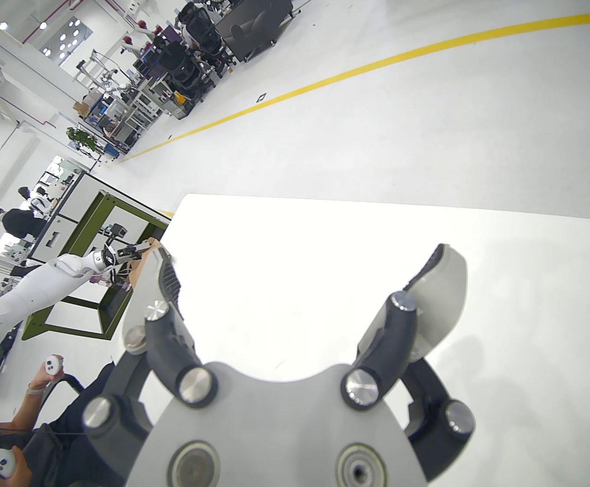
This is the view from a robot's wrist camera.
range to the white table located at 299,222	0.45m
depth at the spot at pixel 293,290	0.39m
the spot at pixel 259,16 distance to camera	2.81m
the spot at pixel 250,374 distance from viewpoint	0.36m
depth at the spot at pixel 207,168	2.40m
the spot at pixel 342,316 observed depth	0.32m
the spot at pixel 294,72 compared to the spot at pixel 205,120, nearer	The spot at pixel 294,72
